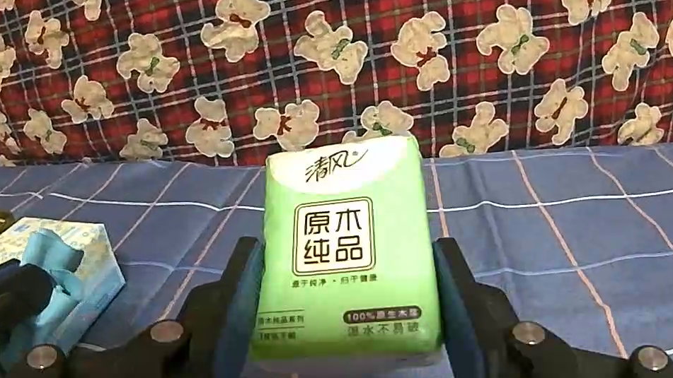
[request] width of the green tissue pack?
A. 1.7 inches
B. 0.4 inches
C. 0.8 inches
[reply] A.
